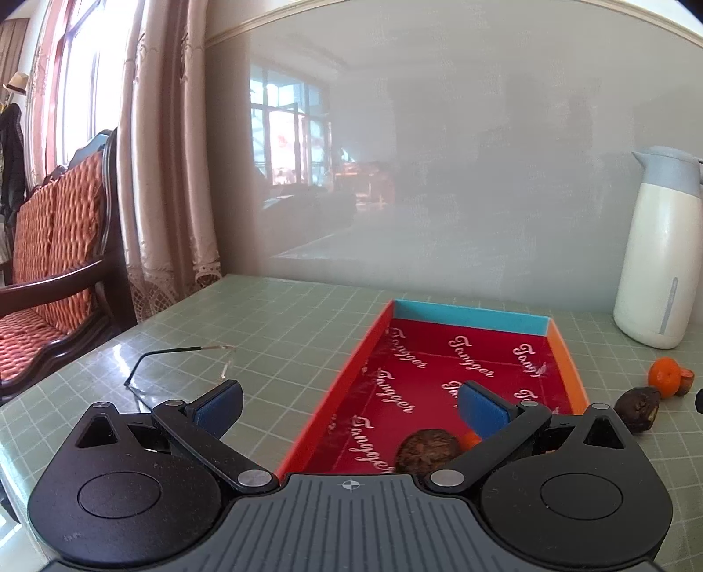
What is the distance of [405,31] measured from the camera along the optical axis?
37.9 centimetres

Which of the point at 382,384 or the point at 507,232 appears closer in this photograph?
the point at 382,384

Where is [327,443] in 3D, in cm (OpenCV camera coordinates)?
(-1.5, 8.3, 18.6)

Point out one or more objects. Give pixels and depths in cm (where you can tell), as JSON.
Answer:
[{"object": "shallow box", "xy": [563, 354], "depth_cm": 21.8}, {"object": "dark wrinkled fruit", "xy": [638, 409]}, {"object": "grey-blue lid", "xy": [671, 170]}, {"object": "orange mandarin", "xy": [664, 377]}, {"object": "cushioned wooden bench", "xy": [48, 260]}]

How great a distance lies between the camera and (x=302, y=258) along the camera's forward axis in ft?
1.96

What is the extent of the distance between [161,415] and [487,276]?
19.17 inches

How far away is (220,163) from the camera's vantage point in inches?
23.25

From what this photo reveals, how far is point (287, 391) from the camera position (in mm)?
277

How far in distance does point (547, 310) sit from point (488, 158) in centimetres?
23.5

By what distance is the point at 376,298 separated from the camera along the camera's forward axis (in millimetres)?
471

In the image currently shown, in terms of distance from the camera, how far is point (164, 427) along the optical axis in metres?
0.08

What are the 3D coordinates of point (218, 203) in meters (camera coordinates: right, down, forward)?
(-0.278, -0.211, 0.628)

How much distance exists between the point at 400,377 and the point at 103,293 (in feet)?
2.19

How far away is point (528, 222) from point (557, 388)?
0.971 ft

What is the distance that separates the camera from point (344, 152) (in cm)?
49.7

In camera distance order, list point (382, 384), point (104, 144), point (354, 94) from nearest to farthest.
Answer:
point (382, 384) < point (354, 94) < point (104, 144)

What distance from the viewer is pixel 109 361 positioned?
307 mm
